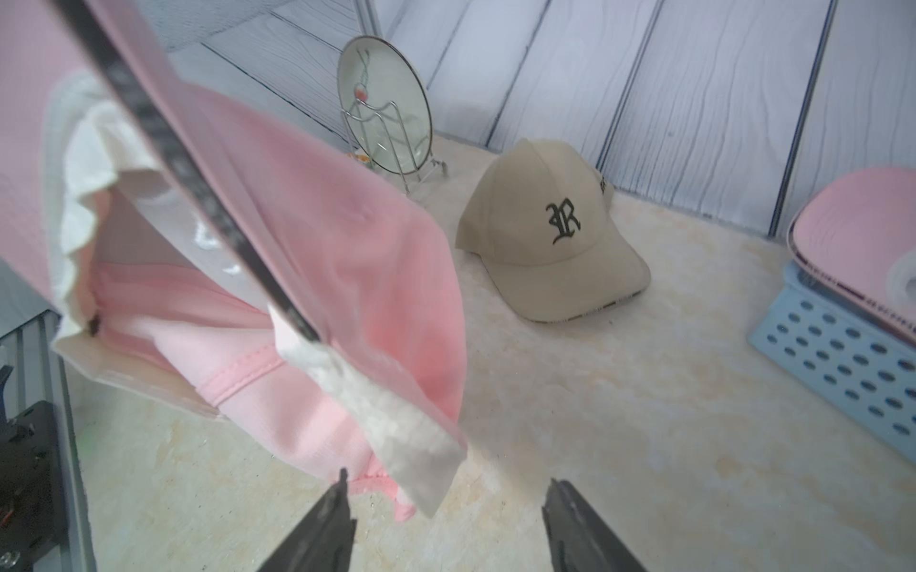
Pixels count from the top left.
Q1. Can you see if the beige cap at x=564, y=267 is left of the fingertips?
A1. No.

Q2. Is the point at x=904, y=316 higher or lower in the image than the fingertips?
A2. Higher.

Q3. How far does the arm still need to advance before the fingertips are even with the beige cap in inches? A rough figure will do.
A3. Roughly 11 inches.

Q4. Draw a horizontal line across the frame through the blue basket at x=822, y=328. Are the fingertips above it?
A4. No.

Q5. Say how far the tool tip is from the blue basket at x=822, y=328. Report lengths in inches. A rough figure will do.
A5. Roughly 13 inches.

